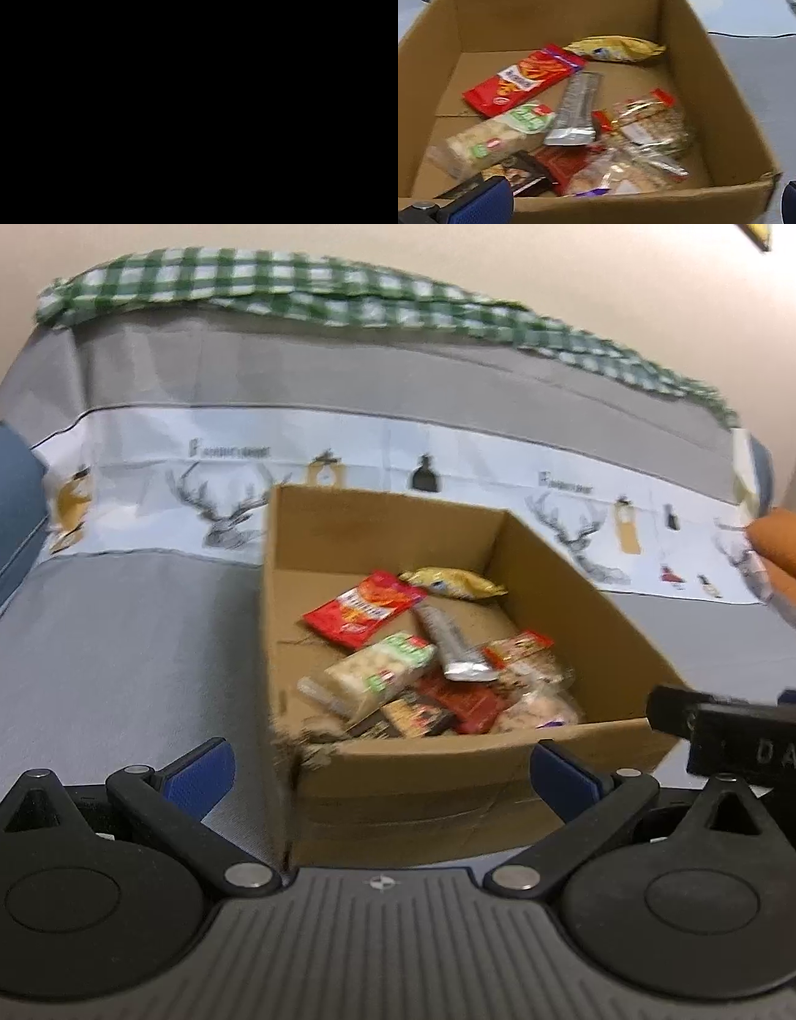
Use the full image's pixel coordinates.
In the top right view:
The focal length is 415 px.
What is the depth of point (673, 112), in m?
0.370
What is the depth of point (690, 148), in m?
0.352
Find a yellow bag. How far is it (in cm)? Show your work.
Position in the image: (616, 48)
Edge pixels: (566, 46), (664, 52)
Size in the image = sqrt((664 - 566)^2 + (52 - 46)^2) = 98 px
Real size: about 12.0 cm
Distance = focal length * real size / size in the image = 415 * 12.0 / 98 = 50.8 cm
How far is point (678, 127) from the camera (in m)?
0.353
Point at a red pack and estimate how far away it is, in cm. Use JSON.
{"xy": [524, 87], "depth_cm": 43.3}
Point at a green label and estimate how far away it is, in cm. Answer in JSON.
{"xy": [491, 140], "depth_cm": 33.7}
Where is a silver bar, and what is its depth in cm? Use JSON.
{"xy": [576, 114], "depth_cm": 36.9}
